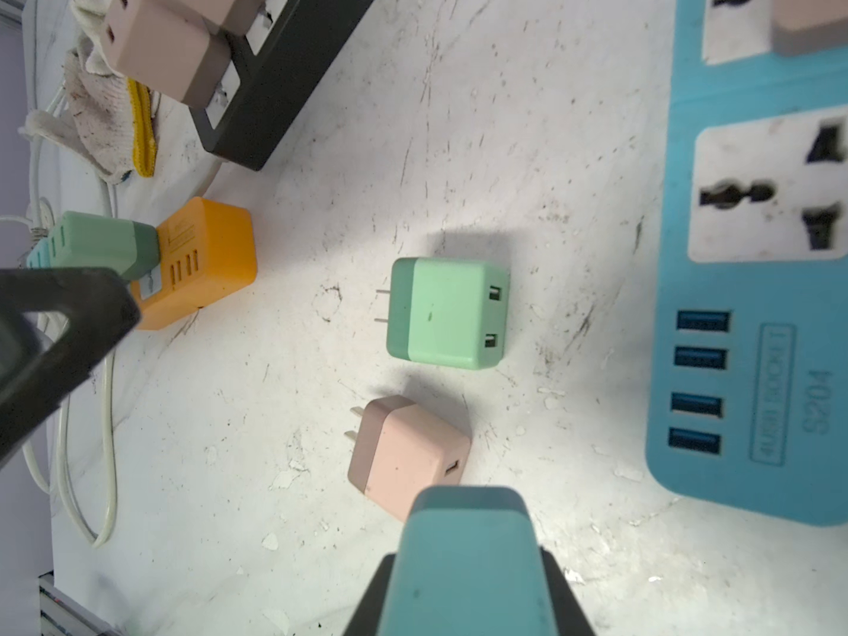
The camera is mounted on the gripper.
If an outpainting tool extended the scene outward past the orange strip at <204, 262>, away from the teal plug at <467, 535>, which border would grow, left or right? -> left
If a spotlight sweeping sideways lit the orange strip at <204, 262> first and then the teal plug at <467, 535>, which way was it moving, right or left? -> right
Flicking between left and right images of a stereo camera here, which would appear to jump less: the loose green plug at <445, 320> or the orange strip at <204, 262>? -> the orange strip
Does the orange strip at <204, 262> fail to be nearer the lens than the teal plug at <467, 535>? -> yes
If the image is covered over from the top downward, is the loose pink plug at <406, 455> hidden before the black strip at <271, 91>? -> no
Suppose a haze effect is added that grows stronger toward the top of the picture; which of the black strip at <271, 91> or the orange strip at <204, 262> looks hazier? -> the black strip
